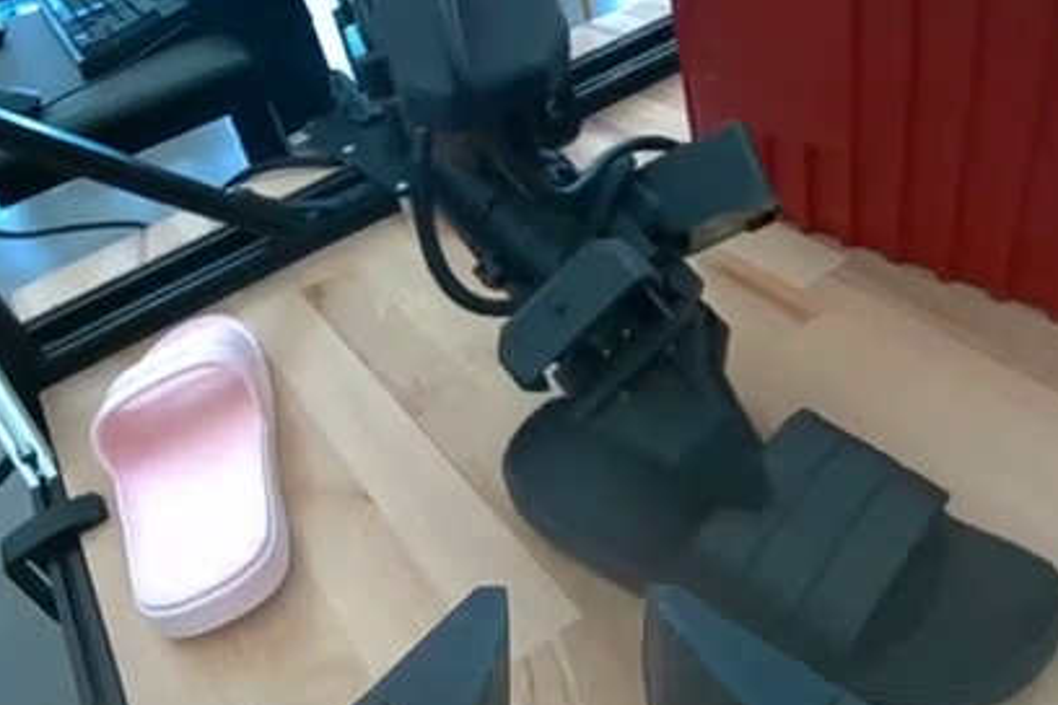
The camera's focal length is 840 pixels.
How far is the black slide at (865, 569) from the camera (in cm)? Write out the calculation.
Actual span ≈ 23.7 cm
Opposite edges: (537, 412), (1049, 658)
Apparent span = √((1049 − 537)² + (658 − 412)²) = 568 px
Distance = focal length × actual span ÷ apparent span = 840 × 23.7 ÷ 568 = 35.0 cm
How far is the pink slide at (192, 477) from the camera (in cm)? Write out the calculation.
Actual span ≈ 8.9 cm
Opposite edges: (116, 499), (274, 455)
Apparent span = √((274 − 116)² + (499 − 455)²) = 164 px
Distance = focal length × actual span ÷ apparent span = 840 × 8.9 ÷ 164 = 45.6 cm
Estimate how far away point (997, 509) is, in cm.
36.5
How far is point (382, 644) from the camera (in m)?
0.388
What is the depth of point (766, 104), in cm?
49.7
